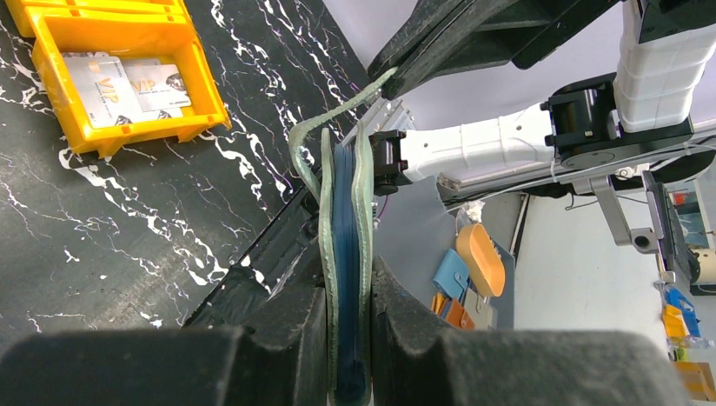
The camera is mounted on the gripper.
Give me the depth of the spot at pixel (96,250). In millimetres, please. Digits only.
375
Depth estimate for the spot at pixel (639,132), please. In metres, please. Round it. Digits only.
0.41
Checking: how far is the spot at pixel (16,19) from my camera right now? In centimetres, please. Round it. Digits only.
35
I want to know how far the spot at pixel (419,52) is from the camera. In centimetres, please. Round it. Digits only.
13
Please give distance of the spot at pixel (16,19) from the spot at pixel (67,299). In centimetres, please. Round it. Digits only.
27
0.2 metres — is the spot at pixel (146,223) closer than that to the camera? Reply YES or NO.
NO.
